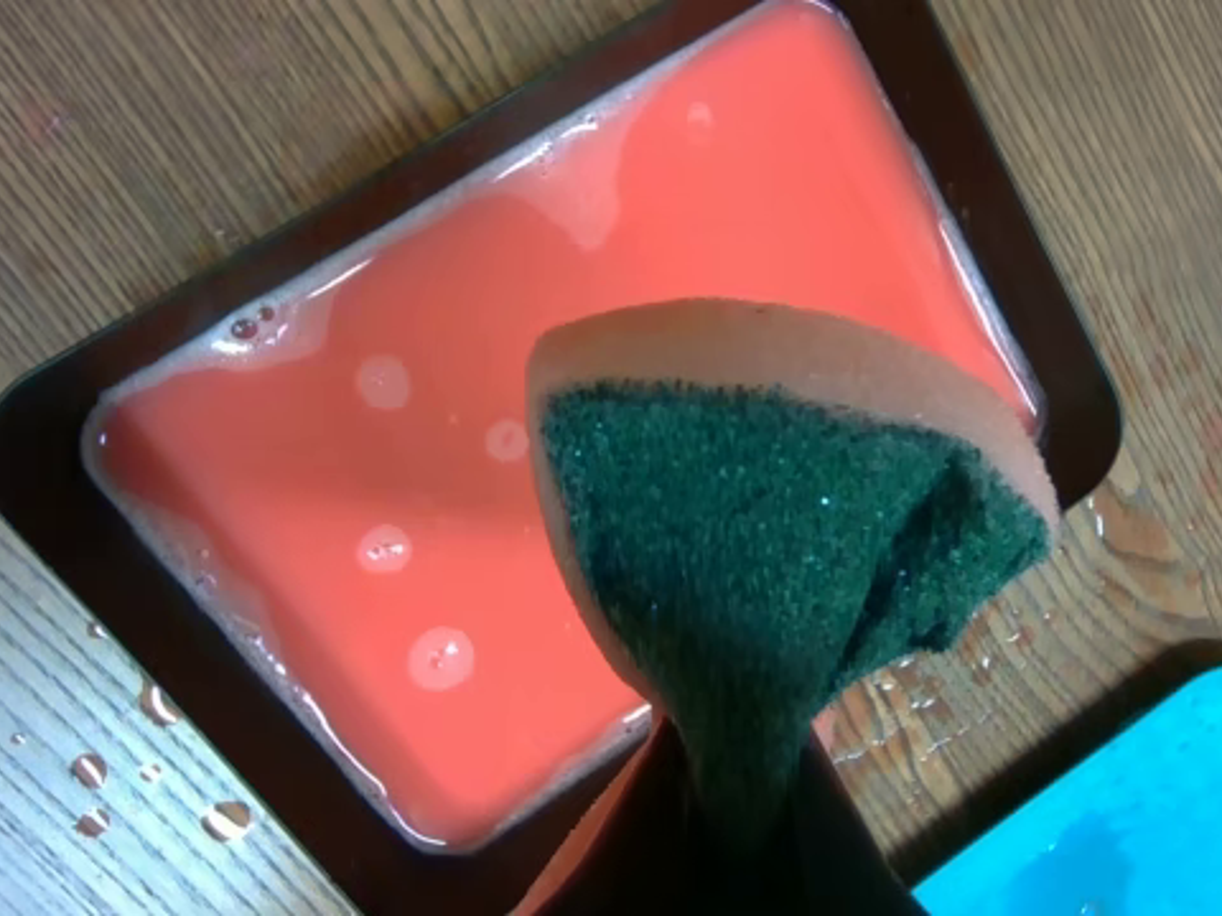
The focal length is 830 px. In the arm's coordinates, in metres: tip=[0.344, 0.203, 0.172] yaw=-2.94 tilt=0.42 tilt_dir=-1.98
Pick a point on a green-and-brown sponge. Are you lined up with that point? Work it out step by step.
Green-and-brown sponge: at (780, 550)
Spot straight below the gripper: (722, 752)
Offset right in the picture: about 0.001 m
Offset up in the picture: about 0.027 m
Picture right, in the arm's axes = (cos(yaw), sin(yaw)) = (cos(-2.94), sin(-2.94)) = (-0.980, -0.200)
Picture up, in the arm's axes = (-sin(yaw), cos(yaw)) = (0.200, -0.980)
Move = offset right * picture right + offset up * picture up = 0.001 * (-0.980, -0.200) + 0.027 * (0.200, -0.980) = (0.004, -0.027) m
Target = tip + move = (0.344, 0.203) + (0.004, -0.027) = (0.348, 0.176) m
Length of the move = sqrt(0.004^2 + (-0.027)^2) = 0.027 m
Lined up (within 0.02 m)? 0.027 >= 0.02, so no
